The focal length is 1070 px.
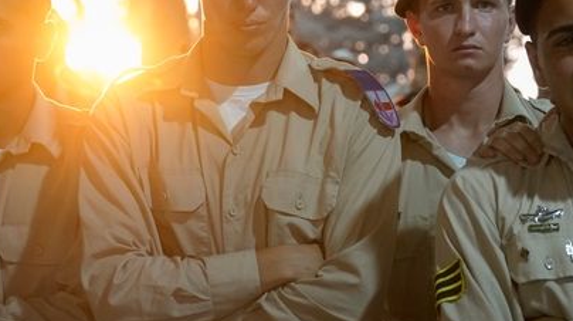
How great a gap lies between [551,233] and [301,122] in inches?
31.1

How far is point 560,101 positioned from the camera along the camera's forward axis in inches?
98.7

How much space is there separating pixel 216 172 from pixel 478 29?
1.01 meters

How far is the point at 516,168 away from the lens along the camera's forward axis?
8.38ft

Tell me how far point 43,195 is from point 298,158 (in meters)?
0.77

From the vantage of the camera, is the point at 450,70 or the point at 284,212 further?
the point at 450,70

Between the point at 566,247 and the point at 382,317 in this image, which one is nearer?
the point at 566,247

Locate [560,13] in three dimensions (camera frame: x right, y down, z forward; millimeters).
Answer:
(645, -346, 2474)

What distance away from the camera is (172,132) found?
2916 millimetres

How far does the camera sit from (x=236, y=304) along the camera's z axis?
265 centimetres

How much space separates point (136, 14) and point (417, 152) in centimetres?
1041

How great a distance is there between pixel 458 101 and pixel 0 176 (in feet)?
4.57

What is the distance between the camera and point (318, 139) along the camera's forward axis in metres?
2.88

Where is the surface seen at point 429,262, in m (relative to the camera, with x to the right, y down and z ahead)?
(0.41, 0.30, 3.10)

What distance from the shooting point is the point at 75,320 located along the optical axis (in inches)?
116

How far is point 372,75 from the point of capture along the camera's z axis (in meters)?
3.06

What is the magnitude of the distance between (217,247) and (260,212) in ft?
0.48

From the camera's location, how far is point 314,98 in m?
2.92

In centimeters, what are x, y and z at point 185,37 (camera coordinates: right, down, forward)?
(-102, -125, 1094)

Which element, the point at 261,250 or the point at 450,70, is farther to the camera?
the point at 450,70

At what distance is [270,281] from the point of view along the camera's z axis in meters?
2.68
